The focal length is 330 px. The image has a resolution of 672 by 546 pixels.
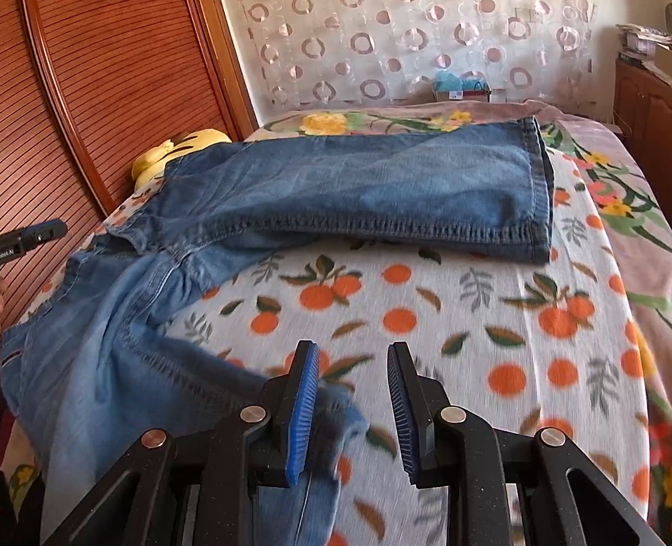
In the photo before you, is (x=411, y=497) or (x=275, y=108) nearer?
(x=411, y=497)

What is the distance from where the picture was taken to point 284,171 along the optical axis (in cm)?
33.6

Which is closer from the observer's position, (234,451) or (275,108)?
(234,451)

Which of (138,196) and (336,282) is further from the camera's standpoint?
(138,196)

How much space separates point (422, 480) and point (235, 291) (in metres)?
0.214

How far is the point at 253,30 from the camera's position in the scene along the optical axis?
176.4 centimetres

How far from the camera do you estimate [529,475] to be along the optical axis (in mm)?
60

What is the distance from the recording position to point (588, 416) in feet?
0.398

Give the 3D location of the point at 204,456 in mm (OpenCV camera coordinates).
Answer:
(-32, 44, 68)

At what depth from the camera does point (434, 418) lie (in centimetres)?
7.7

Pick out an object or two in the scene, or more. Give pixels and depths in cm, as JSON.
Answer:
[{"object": "bed", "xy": [454, 296], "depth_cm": 20.2}, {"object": "orange-print blanket", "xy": [463, 321], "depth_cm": 18.7}]

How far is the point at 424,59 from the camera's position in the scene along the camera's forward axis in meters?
1.618

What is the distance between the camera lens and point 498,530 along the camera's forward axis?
41mm

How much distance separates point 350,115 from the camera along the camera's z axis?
1225mm

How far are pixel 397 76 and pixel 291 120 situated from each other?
2.932 ft

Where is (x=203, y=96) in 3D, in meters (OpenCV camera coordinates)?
(-0.536, -0.689, 1.123)

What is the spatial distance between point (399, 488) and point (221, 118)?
1443mm

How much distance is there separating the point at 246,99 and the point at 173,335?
91.04 inches
